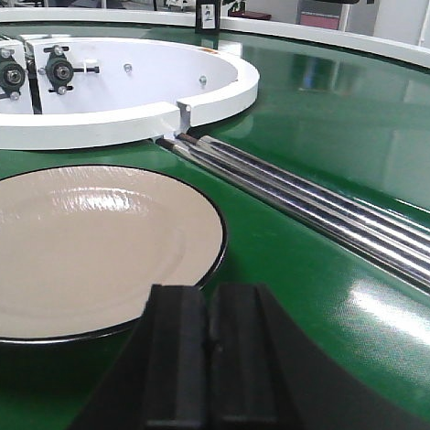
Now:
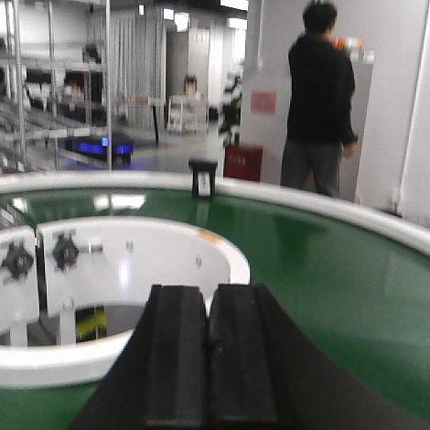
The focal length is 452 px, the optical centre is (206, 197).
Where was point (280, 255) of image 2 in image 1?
[292, 74]
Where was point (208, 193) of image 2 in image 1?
[212, 26]
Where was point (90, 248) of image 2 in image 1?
[85, 67]
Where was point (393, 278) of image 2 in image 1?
[413, 92]
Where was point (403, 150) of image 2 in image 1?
[422, 11]
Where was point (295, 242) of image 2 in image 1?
[308, 66]
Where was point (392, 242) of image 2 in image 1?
[413, 68]
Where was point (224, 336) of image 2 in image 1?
on the gripper
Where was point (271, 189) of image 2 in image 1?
[283, 25]
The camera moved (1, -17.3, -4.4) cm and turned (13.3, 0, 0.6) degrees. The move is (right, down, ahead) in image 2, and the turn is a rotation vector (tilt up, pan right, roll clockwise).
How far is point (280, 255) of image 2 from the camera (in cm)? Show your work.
In image 1: (292, 74)
Lens distortion: small
With the camera's turn undone = (292, 74) rotated by (-13.3, 0, -0.6) degrees = (288, 181)
Parallax in y = 181 - 255 = -74 px
Pixels from centre = 181 - 197 = -16 px
Depth = (focal length * move down - pixels from centre * move ahead) / parallax = (452 * (-17.3) - (-16) * (-4.4)) / (-74) = (-7819.6 - 70.4) / (-74) = -7890 / (-74) = 106.6 cm
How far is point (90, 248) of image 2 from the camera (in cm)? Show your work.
In image 1: (85, 67)
Lens distortion: small
With the camera's turn undone = (85, 67) rotated by (-13.3, 0, -0.6) degrees = (89, 177)
Parallax in y = 177 - 248 = -71 px
Pixels from centre = 177 - 197 = -20 px
Depth = (focal length * move down - pixels from centre * move ahead) / parallax = (452 * (-17.3) - (-20) * (-4.4)) / (-71) = (-7819.6 - 88) / (-71) = -7907.6 / (-71) = 111.4 cm
